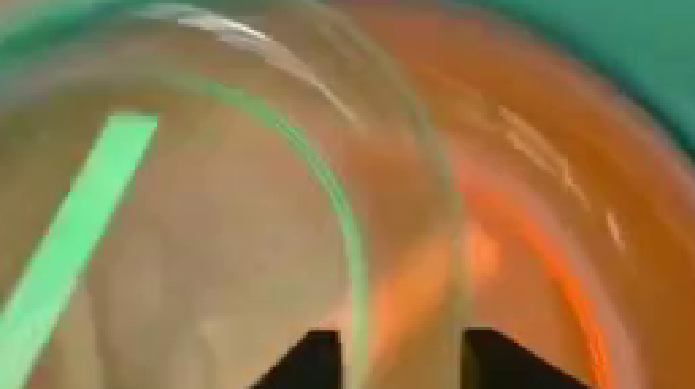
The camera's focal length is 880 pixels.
estimated depth of point x=160, y=230 = 18.1 cm.
direct distance point x=688, y=357–point x=60, y=303 = 11.8 cm.
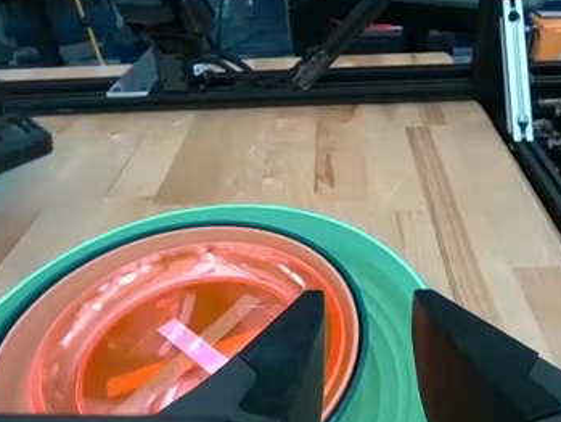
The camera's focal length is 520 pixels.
estimated depth of point x=28, y=405 = 25.0 cm.
direct distance point x=34, y=87–point x=356, y=58 = 41.6 cm.
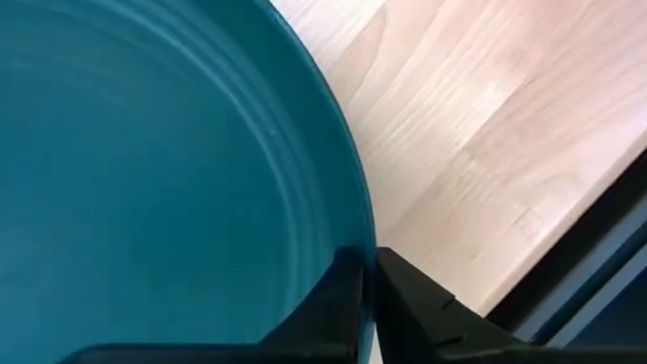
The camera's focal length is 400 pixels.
estimated depth of point x=519, y=39 = 12.0 cm.
direct distance point x=500, y=83–point x=600, y=161 = 4.3 cm.
